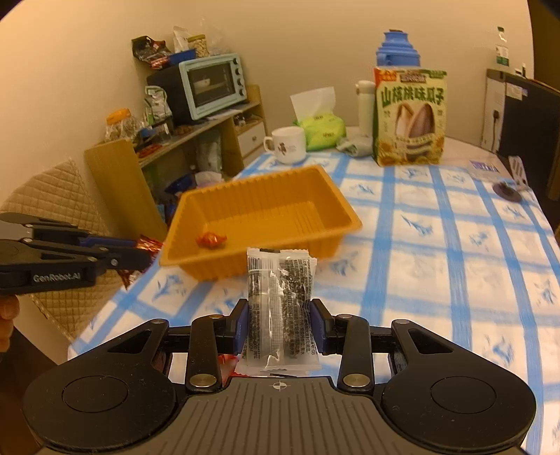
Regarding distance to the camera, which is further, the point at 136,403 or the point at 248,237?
the point at 248,237

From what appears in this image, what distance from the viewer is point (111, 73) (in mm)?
857

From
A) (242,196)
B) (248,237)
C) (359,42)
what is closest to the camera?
(248,237)

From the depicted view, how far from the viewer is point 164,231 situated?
37.13 inches

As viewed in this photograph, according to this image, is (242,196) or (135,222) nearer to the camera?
(242,196)

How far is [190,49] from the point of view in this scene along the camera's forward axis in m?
0.92

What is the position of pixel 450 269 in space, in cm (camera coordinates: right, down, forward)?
(25.0, 3.9, 32.2)

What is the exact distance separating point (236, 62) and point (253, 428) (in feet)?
5.04

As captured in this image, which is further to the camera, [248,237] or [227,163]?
[227,163]

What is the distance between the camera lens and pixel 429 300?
292 mm

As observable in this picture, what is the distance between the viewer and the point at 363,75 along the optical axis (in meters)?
1.04

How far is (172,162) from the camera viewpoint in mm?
1352

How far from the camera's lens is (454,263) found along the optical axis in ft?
1.08

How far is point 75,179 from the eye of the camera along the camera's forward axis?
0.72 m

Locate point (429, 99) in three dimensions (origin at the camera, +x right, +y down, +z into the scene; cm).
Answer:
(34.7, -33.0, 46.6)

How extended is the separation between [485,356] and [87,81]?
4.891ft

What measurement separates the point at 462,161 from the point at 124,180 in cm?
113.6

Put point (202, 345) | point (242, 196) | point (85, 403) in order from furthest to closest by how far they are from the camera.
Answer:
point (242, 196)
point (202, 345)
point (85, 403)

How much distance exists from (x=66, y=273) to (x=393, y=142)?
63.8 centimetres

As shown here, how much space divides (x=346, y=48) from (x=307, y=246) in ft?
3.86

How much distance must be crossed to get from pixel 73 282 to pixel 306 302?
14.3 cm

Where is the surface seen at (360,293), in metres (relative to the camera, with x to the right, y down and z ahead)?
(0.105, 0.066, 0.324)

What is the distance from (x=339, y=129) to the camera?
699 millimetres
